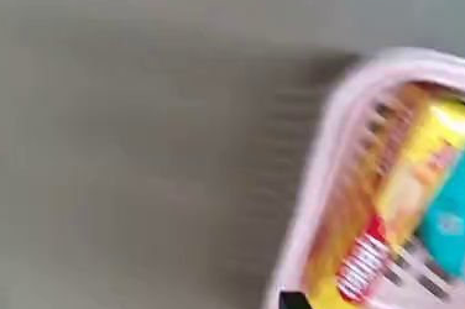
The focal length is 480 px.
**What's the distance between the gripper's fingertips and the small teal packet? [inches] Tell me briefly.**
The small teal packet is located 13.0 inches from the end effector's fingertips.

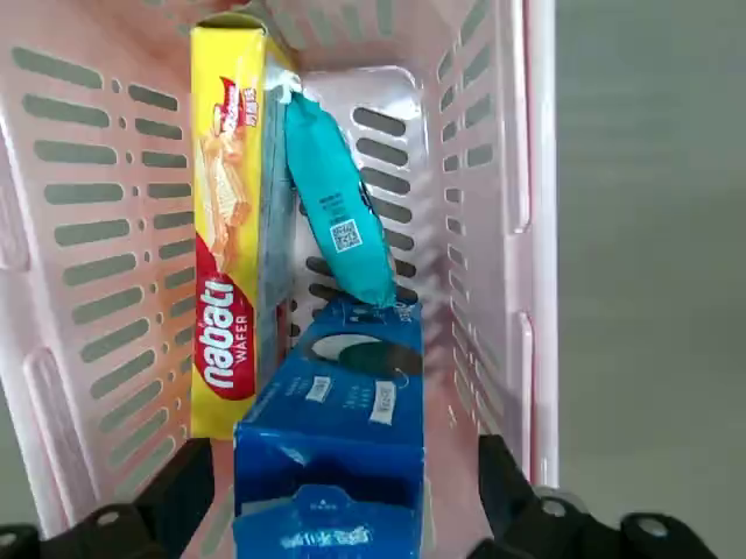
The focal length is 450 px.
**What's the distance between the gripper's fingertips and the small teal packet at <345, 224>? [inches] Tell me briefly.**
The small teal packet at <345, 224> is located 5.0 inches from the end effector's fingertips.

